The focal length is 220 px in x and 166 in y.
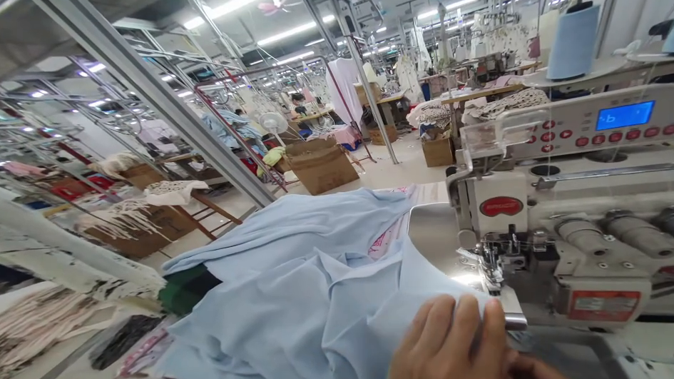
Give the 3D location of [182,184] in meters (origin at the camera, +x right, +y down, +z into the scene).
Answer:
(-1.032, -0.039, 1.834)

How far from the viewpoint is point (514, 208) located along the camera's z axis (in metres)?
0.157

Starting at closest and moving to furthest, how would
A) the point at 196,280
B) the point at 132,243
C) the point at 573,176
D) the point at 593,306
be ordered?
the point at 573,176 < the point at 593,306 < the point at 196,280 < the point at 132,243

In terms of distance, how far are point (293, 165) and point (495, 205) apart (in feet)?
6.817

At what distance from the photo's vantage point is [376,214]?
492mm

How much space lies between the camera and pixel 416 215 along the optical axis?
32.8 cm

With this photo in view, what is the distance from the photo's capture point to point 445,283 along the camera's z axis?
216mm

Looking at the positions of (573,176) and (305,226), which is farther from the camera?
(305,226)

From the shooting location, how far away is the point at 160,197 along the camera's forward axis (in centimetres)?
174.8

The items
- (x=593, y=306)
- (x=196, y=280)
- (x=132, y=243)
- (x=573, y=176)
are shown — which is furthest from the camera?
(x=132, y=243)

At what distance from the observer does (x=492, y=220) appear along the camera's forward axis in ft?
0.554

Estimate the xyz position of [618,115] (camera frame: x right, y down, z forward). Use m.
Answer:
(0.248, -0.088, 0.149)

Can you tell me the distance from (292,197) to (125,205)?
2.450 m

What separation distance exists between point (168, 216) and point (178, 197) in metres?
0.827

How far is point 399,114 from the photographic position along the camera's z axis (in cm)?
374.5

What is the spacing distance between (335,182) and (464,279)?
2109mm

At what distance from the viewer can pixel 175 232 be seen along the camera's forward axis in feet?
8.408

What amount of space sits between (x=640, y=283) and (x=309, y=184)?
2.226 metres

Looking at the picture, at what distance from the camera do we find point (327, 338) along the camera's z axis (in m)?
0.275

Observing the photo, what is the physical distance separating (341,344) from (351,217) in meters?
0.277

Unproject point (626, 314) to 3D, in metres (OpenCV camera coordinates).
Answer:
(0.274, 0.159, 0.153)

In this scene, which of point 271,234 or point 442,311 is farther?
point 271,234

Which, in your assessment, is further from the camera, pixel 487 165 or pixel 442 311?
pixel 442 311
